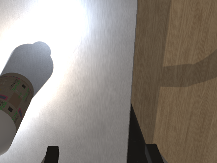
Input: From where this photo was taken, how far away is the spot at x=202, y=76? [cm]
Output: 141.6 centimeters
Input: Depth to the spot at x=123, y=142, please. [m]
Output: 0.461 meters
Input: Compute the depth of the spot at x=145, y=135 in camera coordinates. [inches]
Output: 61.8 inches
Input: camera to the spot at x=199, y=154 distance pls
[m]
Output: 1.683 meters
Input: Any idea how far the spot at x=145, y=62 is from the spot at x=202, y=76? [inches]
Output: 14.8 inches
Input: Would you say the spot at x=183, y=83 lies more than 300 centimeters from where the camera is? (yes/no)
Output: no
